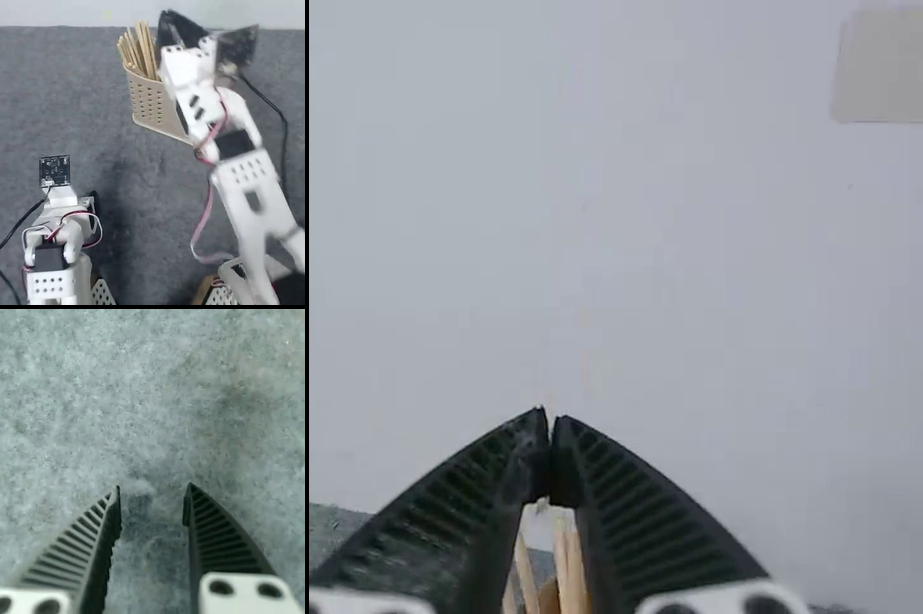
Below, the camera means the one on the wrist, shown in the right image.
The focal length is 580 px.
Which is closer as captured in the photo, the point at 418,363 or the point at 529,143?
the point at 529,143

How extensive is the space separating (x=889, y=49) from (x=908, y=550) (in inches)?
12.12

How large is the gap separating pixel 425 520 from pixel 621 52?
316mm

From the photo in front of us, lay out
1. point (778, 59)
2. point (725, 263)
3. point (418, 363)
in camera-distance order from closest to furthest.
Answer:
point (778, 59) → point (725, 263) → point (418, 363)

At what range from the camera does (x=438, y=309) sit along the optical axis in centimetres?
45.0

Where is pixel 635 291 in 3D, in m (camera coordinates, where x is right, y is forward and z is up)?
(0.013, 0.394, 0.011)

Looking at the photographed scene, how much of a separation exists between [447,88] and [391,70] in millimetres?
45

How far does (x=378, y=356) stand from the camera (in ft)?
1.597

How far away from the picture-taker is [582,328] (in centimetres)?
41.6

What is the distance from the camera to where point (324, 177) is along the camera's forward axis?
1.440ft

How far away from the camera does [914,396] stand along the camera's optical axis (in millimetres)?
353

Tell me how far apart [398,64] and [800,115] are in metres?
0.264

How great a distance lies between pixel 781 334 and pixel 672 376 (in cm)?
8.0

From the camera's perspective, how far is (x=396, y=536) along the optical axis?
8.5 cm

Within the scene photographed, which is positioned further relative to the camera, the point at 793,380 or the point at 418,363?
the point at 418,363

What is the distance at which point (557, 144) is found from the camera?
14.84 inches

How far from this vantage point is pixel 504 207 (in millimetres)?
404

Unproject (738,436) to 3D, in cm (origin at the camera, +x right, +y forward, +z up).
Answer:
(8.4, 40.1, -9.0)

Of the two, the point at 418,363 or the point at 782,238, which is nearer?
the point at 782,238

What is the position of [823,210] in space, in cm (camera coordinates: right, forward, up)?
(11.9, 33.8, 5.6)

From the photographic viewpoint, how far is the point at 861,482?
0.381 metres

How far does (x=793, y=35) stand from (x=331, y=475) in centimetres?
54.5

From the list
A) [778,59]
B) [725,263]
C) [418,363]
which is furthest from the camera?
[418,363]
